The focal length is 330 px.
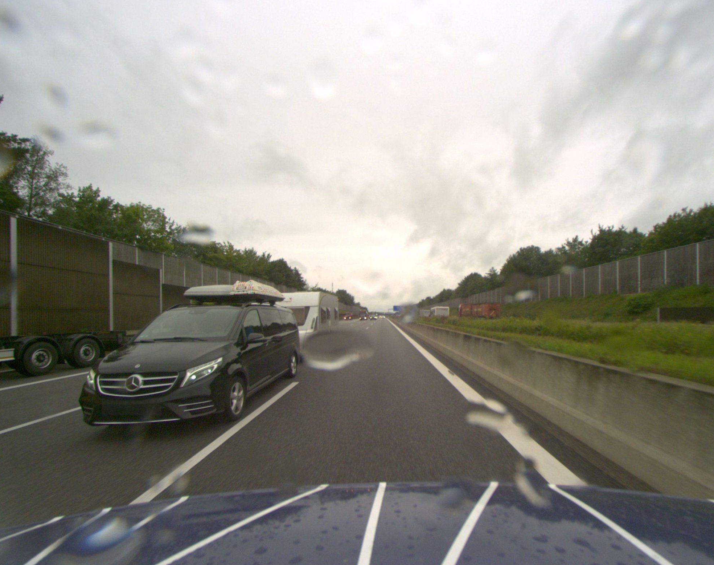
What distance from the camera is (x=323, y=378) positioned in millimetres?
8654

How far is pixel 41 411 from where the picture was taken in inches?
267

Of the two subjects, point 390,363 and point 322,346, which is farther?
point 322,346

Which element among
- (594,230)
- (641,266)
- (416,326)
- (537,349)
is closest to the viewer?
(537,349)

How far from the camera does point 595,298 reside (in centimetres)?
4763

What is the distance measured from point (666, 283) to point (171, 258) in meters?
57.8

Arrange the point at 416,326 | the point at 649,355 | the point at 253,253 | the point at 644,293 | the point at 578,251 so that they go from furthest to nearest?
the point at 253,253 → the point at 578,251 → the point at 644,293 → the point at 416,326 → the point at 649,355

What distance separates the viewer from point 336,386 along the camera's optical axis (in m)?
7.58

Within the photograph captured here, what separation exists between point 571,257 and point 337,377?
7392 centimetres

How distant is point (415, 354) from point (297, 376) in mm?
5560

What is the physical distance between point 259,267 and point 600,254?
207 feet

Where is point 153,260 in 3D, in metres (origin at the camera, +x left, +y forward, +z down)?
(22.62, 39.59, -2.22)

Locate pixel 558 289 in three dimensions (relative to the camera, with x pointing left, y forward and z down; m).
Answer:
(-39.21, 61.32, 1.34)

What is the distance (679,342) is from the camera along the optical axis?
14.2 ft

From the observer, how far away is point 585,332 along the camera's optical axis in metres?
7.19

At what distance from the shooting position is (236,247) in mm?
64239

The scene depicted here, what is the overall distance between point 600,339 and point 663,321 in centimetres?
2859

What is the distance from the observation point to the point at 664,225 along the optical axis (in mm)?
39583

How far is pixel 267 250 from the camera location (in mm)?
80277

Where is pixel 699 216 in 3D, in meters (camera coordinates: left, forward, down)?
(-38.24, 34.77, -7.38)

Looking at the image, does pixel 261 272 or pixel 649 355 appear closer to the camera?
pixel 649 355

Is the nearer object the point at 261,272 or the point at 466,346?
the point at 466,346

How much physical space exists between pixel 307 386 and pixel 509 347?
15.3ft
